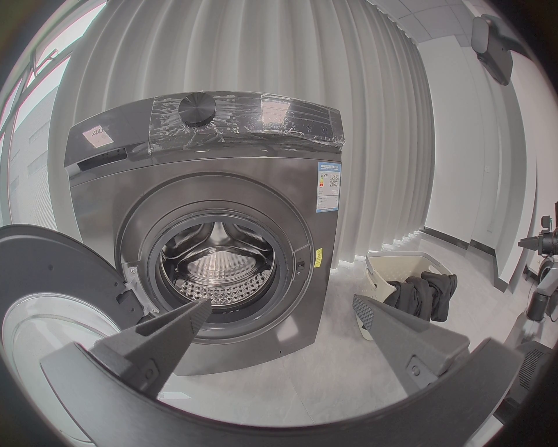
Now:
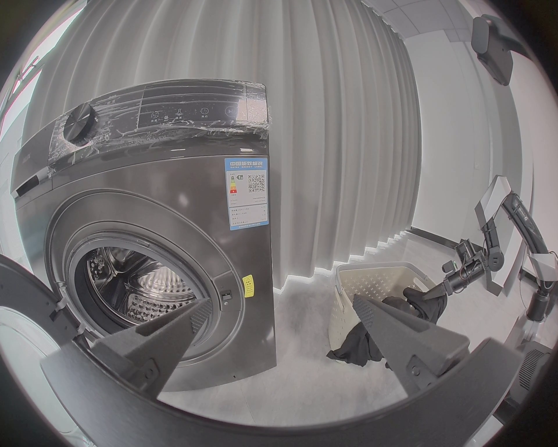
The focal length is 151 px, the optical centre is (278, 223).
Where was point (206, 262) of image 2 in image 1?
[294, 237]
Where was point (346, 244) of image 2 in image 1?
[366, 240]
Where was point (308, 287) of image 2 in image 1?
[333, 277]
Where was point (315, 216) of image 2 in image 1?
[342, 212]
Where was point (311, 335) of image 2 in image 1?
[340, 317]
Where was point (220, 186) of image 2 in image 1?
[314, 180]
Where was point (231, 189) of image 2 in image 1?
[320, 183]
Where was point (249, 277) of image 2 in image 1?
[320, 250]
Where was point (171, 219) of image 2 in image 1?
[278, 202]
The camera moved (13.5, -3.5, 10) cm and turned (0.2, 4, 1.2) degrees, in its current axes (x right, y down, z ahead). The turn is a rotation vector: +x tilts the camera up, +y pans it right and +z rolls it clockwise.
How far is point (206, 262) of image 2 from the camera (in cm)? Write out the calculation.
Same point in image 1: (294, 237)
Lens distortion: too large to triangulate
Depth ≈ 23.6 cm
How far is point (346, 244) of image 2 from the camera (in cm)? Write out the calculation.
Same point in image 1: (366, 240)
Lens distortion: too large to triangulate
Depth ≈ 109.1 cm
